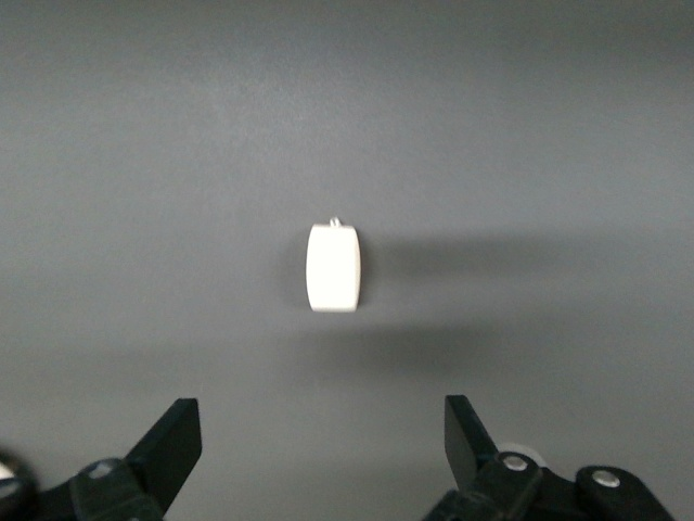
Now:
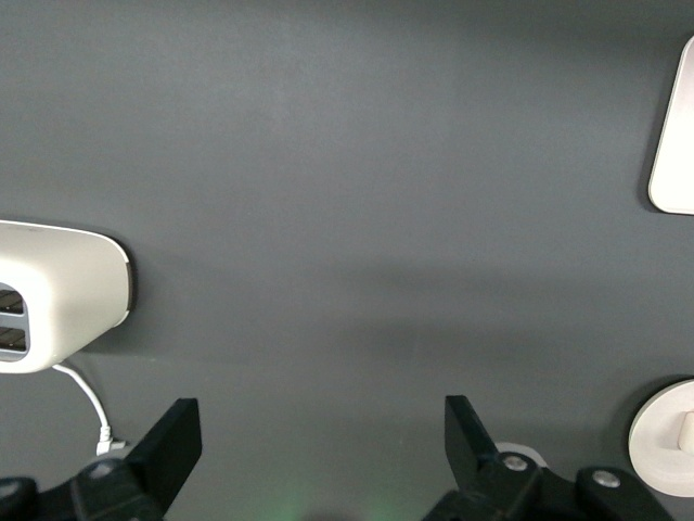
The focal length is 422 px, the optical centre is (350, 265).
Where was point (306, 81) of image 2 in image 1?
[256, 173]
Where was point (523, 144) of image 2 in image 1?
[630, 224]
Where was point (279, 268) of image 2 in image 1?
[256, 463]
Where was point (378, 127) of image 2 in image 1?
[386, 229]
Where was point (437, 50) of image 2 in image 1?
[467, 92]
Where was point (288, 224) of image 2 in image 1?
[261, 395]
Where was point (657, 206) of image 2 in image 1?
out of view
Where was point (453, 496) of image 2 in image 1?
on the gripper
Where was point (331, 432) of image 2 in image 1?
out of view
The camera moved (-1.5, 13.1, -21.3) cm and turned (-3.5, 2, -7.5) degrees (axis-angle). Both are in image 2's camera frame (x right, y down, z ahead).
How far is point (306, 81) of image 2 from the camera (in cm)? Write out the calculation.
Same point in image 1: (256, 173)
Lens distortion: small
Without the rotation = (256, 173) rotated by (3.5, -2, 7.5) degrees = (254, 132)
Disparity in x = 254 - 306 = -52 px
Pixels from centre = 254 - 350 = -96 px
Depth = (focal length * move right - pixels from centre * move ahead) / disparity = (422 * (-1.5) - (-96) * (-21.3)) / (-52) = (-633 - 2044.8) / (-52) = -2677.8 / (-52) = 51.5 cm
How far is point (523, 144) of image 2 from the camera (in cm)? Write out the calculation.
Same point in image 1: (630, 224)
Lens distortion: small
Without the rotation = (630, 224) rotated by (3.5, -2, 7.5) degrees = (615, 235)
Disparity in x = 615 - 523 = 92 px
Pixels from centre = 615 - 350 = 265 px
Depth = (focal length * move right - pixels from centre * move ahead) / disparity = (422 * (-1.5) - 265 * (-21.3)) / 92 = (-633 - (-5644.5)) / 92 = 5011.5 / 92 = 54.5 cm
